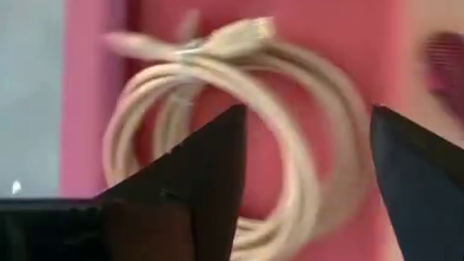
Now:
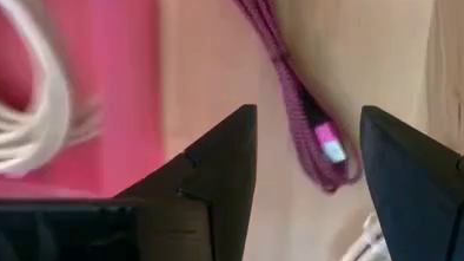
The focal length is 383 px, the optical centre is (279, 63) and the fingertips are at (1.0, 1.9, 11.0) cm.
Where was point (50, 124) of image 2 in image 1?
[293, 220]
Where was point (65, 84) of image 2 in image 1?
[316, 183]
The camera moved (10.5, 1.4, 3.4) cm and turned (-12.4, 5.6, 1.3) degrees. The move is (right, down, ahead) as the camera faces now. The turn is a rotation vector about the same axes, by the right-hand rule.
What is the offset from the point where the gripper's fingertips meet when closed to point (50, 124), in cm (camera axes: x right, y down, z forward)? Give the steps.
Match in image 1: (293, 220)
Lens distortion: small
Without the rotation = (293, 220) rotated by (12.4, -5.6, -1.3) degrees = (258, 130)
Parallax in x = 258 - 50 = 208 px
Pixels from centre = 258 - 279 = -21 px
Depth = (focal length * move right - pixels from centre * move ahead) / parallax = (383 * 10.5 - (-21) * 3.4) / 208 = (4021.5 - (-71.4)) / 208 = 4092.9 / 208 = 19.7 cm
Right of the camera = (x - centre x) * depth / focal length = (50 - 279) * 19.7 / 383 = -11.8 cm
Down from the camera = (y - centre y) * depth / focal length = (124 - 63) * 19.7 / 383 = 3.1 cm
From the fingertips = (right, down, depth) - fingertips = (-11.8, 3.1, 19.7) - (1.0, 1.9, 11.0) = (-12.8, 1.2, 8.7) cm
Between the fingers? no
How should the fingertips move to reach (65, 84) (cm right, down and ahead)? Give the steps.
Match in image 1: (316, 183)
Lens distortion: small
Without the rotation = (316, 183) rotated by (12.4, -5.6, -1.3) degrees = (279, 96)
Parallax in x = 279 - 65 = 214 px
Pixels from centre = 279 - 279 = 0 px
Depth = (focal length * move right - pixels from centre * move ahead) / parallax = (383 * 10.5 - 0 * 3.4) / 214 = (4021.5 - 0) / 214 = 4021.5 / 214 = 18.8 cm
Right of the camera = (x - centre x) * depth / focal length = (65 - 279) * 18.8 / 383 = -10.5 cm
Down from the camera = (y - centre y) * depth / focal length = (84 - 63) * 18.8 / 383 = 1.0 cm
From the fingertips = (right, down, depth) - fingertips = (-10.5, 1.0, 18.8) - (1.0, 1.9, 11.0) = (-11.5, -0.9, 7.8) cm
Between the fingers? no
